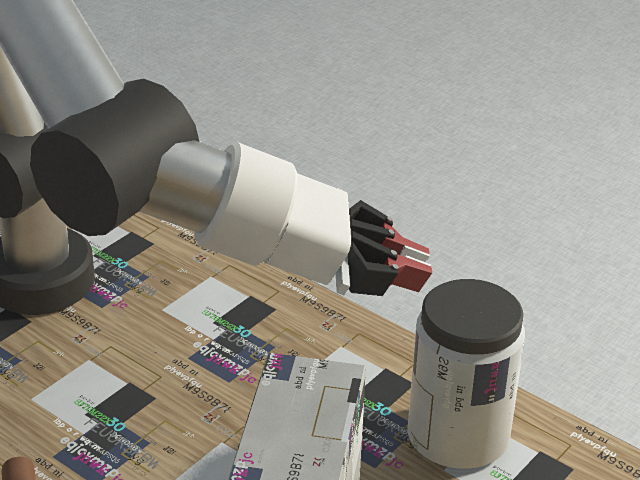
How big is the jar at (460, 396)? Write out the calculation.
Real span ≈ 15.0 cm
Endpoints: (451, 467), (477, 280)
Span in pixels = √((477 - 451)² + (467 - 280)²) = 189 px
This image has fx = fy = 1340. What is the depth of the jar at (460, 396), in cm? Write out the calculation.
Depth = focal length × real span / span in pixels = 1340 × 15.0 / 189 = 106.3 cm
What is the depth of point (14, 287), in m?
1.182
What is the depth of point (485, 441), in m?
1.037
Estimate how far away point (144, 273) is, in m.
1.255
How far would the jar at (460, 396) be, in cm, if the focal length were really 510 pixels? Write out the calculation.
Depth = focal length × real span / span in pixels = 510 × 15.0 / 189 = 40.5 cm
